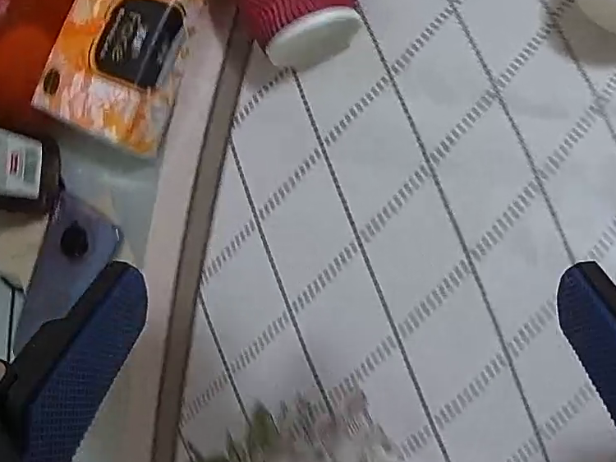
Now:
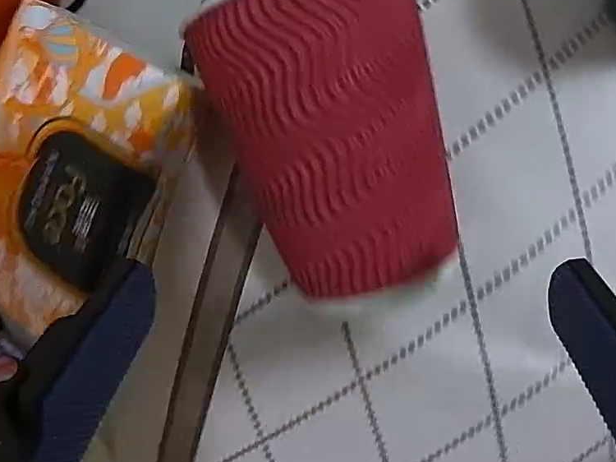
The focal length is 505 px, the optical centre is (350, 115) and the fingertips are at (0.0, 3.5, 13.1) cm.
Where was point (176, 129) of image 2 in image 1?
out of view
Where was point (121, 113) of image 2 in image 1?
out of view
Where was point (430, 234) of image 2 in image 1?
out of view
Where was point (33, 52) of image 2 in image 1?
out of view
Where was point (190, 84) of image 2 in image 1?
out of view
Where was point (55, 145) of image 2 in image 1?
[122, 6]
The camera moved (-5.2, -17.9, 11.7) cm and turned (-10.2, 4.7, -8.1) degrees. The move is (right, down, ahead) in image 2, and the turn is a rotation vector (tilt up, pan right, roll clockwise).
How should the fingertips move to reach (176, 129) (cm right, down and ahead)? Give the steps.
Match in image 1: out of view, so can't triangulate
Depth ≈ 19.9 cm
Right of the camera ≈ -7.2 cm
Down from the camera ≈ 0.6 cm
Offset = (right, down, depth) - fingertips = (-7.2, 0.6, 19.9) - (0.0, 3.5, 13.1) = (-7.2, -2.9, 6.8) cm
Would closing now pinch that exact spot? no
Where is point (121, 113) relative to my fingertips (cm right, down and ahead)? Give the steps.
Match in image 1: out of view, so can't triangulate
Depth ≈ 19.3 cm
Right of the camera ≈ -9.5 cm
Down from the camera ≈ -0.1 cm
Offset = (right, down, depth) - fingertips = (-9.5, -0.1, 19.3) - (0.0, 3.5, 13.1) = (-9.5, -3.6, 6.2) cm
Would closing now pinch that exact spot? no
